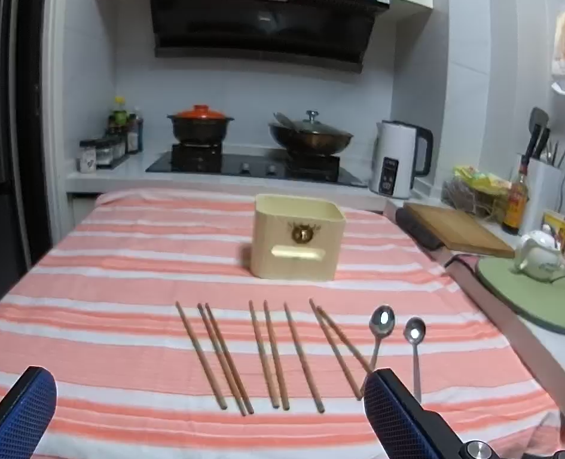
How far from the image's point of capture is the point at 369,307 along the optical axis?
0.62 meters

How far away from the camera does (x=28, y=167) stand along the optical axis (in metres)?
0.92

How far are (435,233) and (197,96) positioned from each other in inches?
45.98

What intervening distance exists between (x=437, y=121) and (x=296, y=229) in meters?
0.90

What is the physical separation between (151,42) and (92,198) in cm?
81.8

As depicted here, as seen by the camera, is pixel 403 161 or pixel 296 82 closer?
pixel 403 161

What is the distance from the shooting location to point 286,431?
34.6 cm

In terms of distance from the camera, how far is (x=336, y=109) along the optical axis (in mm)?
1628

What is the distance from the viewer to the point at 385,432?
0.09m

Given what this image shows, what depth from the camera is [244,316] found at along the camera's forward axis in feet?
1.79

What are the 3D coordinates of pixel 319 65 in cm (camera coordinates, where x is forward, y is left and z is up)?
(155.2, -19.3, 73.6)

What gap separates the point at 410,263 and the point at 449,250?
0.321ft

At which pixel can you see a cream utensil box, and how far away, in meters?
(297, 244), 0.653 meters

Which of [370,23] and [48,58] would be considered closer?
[48,58]

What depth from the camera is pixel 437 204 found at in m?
1.22

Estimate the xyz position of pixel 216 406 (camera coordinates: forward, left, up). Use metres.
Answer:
(0.367, 0.067, -0.193)

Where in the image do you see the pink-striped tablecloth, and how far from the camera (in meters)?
[104, 289], 0.555 meters

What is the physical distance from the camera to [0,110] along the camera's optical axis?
85.4cm

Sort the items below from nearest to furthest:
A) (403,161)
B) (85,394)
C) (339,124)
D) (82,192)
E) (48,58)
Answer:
(85,394)
(48,58)
(82,192)
(403,161)
(339,124)
